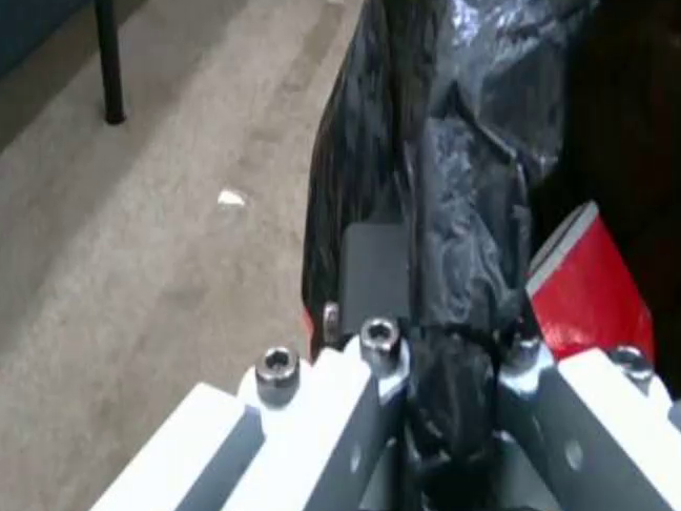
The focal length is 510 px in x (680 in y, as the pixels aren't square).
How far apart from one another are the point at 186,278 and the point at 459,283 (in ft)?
1.92

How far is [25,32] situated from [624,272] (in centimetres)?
53.6

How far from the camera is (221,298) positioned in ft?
2.09

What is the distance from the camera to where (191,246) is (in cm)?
66.6

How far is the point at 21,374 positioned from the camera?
0.54 meters

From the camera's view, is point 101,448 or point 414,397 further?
point 101,448

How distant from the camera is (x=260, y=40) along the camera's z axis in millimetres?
945

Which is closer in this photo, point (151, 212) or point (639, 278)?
point (639, 278)

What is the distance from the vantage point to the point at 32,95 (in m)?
0.74

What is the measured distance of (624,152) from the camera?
9.84 inches

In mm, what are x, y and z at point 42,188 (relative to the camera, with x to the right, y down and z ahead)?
(-376, -64, 660)

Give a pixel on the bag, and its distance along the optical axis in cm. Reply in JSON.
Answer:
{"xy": [453, 183], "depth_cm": 9.8}

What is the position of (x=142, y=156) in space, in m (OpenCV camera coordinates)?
(-0.277, -0.106, 0.727)

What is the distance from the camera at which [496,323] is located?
9.4 cm

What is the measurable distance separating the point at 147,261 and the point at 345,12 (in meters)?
0.64

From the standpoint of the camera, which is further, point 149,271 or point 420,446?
point 149,271

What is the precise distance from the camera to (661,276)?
261 mm

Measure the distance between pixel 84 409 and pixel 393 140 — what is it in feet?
1.65
